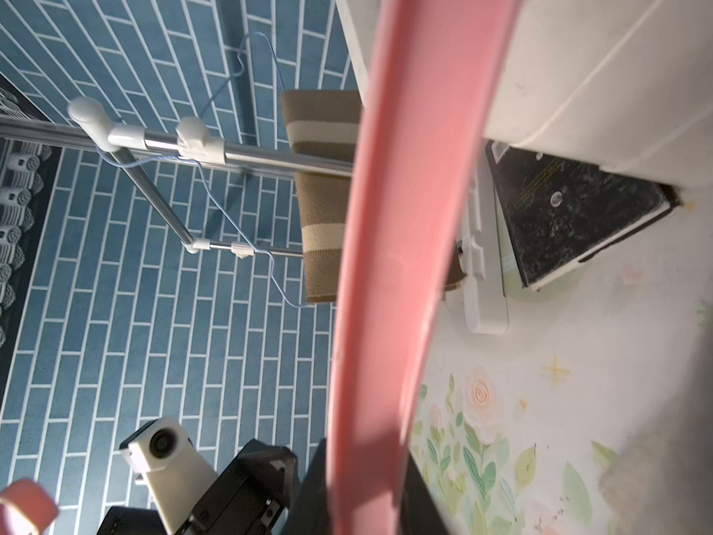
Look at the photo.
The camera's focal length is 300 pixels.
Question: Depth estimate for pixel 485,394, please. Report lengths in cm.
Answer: From the viewpoint of this photo, pixel 485,394 is 42.6 cm away.

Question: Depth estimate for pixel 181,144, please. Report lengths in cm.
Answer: From the viewpoint of this photo, pixel 181,144 is 34.5 cm away.

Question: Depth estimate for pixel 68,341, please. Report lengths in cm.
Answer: From the viewpoint of this photo, pixel 68,341 is 61.9 cm away.

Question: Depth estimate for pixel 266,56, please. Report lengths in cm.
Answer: From the viewpoint of this photo, pixel 266,56 is 52.2 cm away.

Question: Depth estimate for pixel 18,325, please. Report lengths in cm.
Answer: From the viewpoint of this photo, pixel 18,325 is 60.5 cm away.

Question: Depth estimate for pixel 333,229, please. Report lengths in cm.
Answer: From the viewpoint of this photo, pixel 333,229 is 38.8 cm away.

